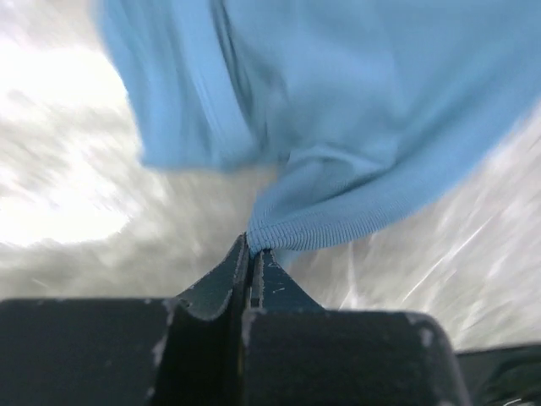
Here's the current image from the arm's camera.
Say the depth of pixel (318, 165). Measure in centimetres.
Estimated at 21.0 cm.
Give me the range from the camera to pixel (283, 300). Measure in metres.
Approximately 0.080 m.
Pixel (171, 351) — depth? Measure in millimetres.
Pixel (171, 351) sits about 37 mm away.
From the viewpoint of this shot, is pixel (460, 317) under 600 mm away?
yes
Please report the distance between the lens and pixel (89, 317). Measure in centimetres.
Approximately 3.3 cm.
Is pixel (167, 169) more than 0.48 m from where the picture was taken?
no
